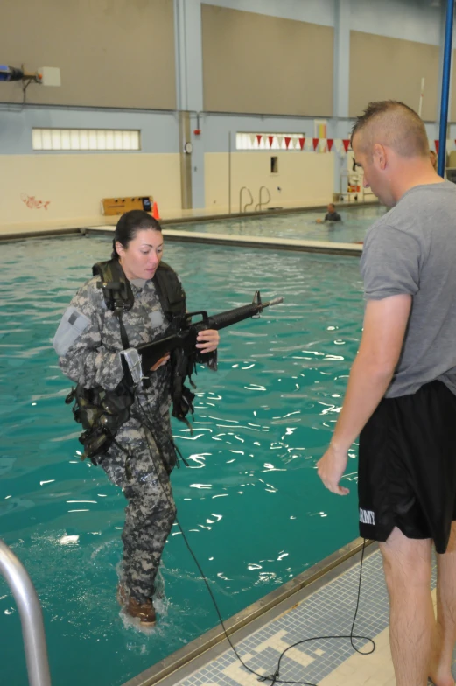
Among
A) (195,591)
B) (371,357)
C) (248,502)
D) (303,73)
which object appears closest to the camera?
(371,357)

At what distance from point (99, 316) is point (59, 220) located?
19.5m

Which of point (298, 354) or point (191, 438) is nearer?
point (191, 438)

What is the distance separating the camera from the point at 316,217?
23.4m

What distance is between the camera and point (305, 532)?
438cm

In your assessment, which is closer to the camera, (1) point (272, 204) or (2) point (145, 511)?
(2) point (145, 511)

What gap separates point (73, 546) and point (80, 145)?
19.8 meters

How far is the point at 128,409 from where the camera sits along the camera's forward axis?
3107mm

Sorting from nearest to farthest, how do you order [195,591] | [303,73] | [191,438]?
[195,591] → [191,438] → [303,73]

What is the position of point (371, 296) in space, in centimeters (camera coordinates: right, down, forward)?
(41, -13, 204)

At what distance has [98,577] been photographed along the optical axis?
12.6 ft

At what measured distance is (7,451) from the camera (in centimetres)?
546

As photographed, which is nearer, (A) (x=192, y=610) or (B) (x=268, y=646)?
(B) (x=268, y=646)

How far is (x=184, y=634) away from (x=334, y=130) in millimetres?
28791

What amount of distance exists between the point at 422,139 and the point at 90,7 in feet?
70.6

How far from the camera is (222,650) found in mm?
2656

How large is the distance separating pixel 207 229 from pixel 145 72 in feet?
21.0

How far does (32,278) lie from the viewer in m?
12.4

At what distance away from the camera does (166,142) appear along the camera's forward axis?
24391mm

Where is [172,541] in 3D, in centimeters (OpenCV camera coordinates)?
(-33, 117, 422)

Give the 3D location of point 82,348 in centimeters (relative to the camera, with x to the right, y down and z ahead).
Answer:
(-63, 2, 310)

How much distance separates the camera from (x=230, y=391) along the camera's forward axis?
6680 millimetres

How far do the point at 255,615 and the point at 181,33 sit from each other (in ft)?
77.5
